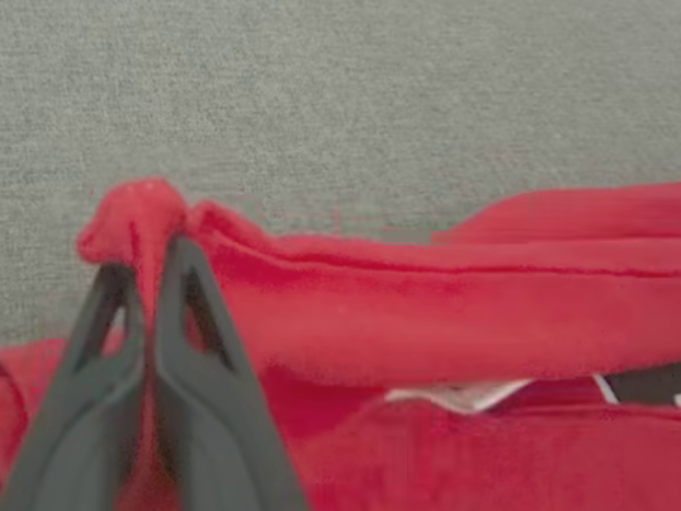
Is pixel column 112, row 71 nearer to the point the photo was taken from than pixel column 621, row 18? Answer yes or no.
yes

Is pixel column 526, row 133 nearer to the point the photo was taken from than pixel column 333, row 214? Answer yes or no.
no

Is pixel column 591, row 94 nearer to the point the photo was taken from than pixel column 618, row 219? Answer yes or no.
no

